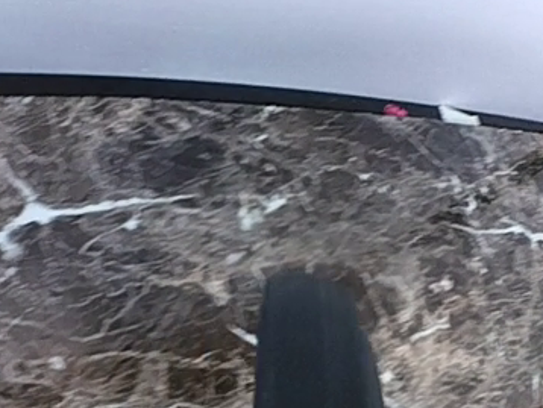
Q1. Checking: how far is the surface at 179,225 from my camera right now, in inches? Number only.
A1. 13

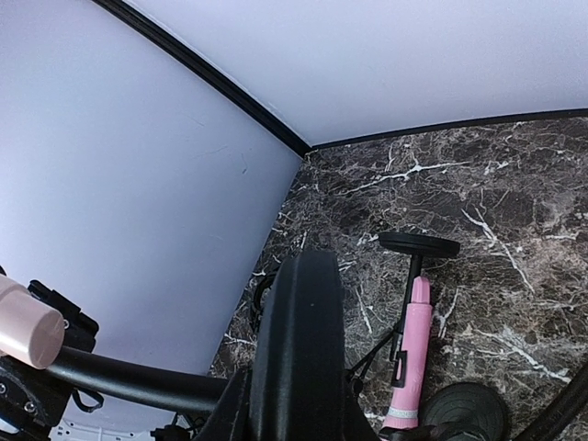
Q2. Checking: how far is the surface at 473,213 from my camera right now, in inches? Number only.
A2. 16

